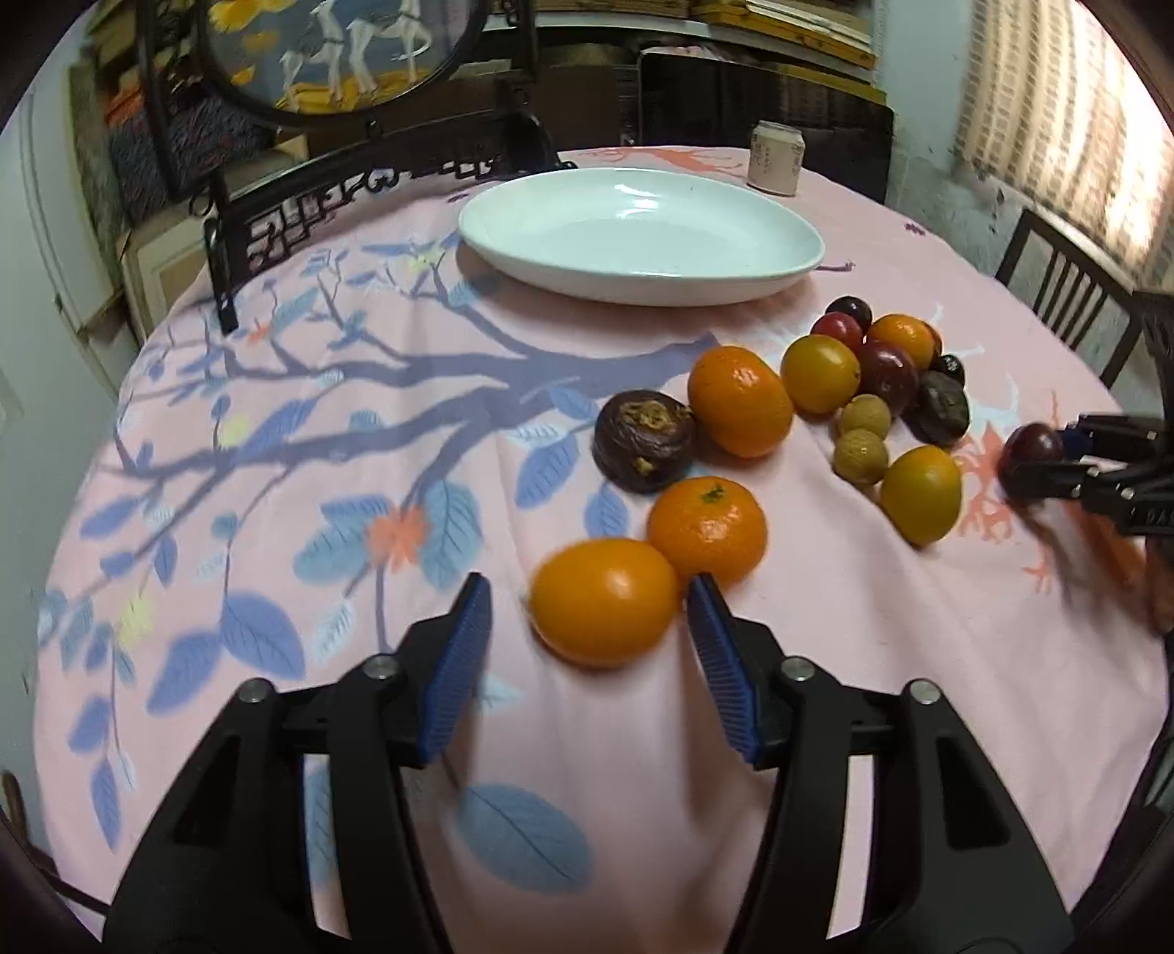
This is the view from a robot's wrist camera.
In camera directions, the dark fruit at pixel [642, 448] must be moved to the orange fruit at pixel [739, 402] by 3.4 centimetres right, 1.6 centimetres up and 0.5 centimetres back.
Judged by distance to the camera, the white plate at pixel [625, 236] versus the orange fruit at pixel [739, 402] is farther.
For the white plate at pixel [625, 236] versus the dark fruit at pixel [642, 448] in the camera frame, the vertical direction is up.
